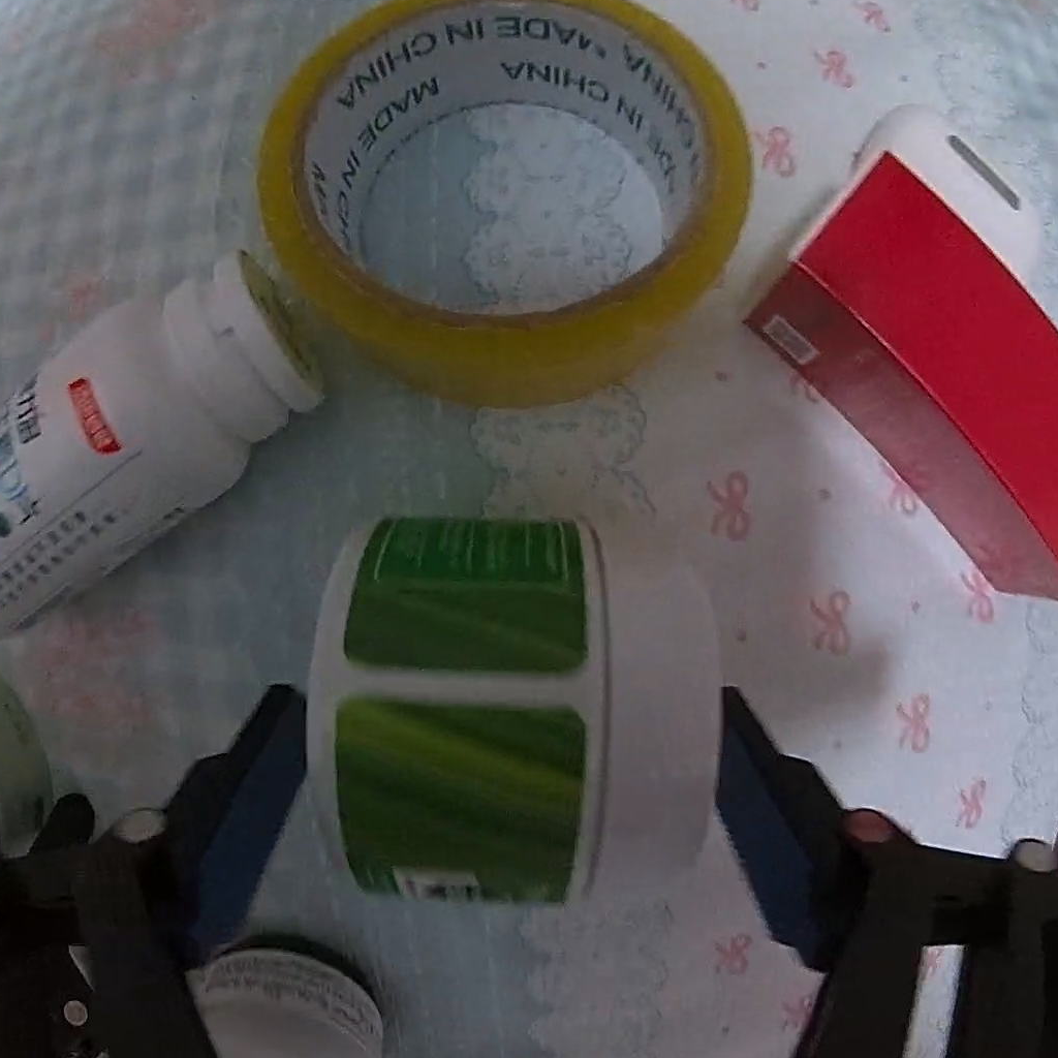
| line length the green label at pixel (448, 594) to the glossy red box at pixel (897, 310) | 9.4 cm |
| estimated depth of the green label at pixel (448, 594) | 9.2 cm |
| the glossy red box distance to camera | 9.4 cm |
| grip width for the green label at pixel (448, 594) | 3.4 cm |
